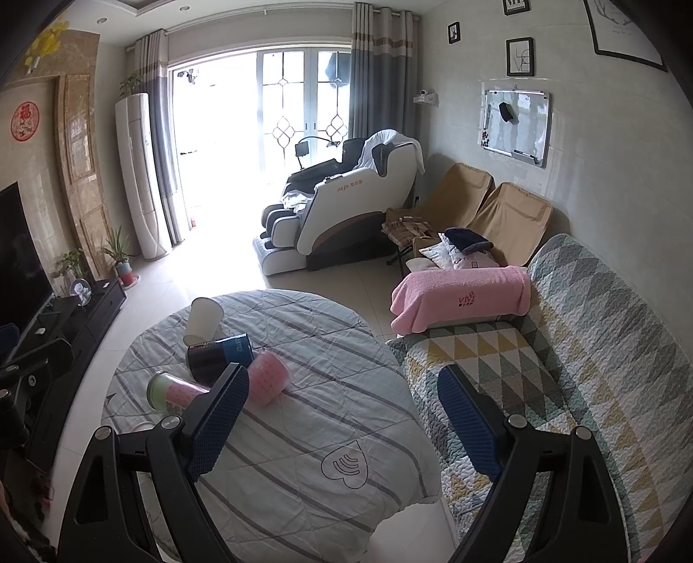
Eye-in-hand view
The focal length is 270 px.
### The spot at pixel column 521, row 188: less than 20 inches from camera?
no

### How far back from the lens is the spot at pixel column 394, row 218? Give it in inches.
76.4 inches

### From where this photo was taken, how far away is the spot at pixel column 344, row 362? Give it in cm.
45.0 centimetres

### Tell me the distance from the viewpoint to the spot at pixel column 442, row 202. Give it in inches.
73.6 inches

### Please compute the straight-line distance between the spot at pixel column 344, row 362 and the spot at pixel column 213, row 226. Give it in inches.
118.3 inches

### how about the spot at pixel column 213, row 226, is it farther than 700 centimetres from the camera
no

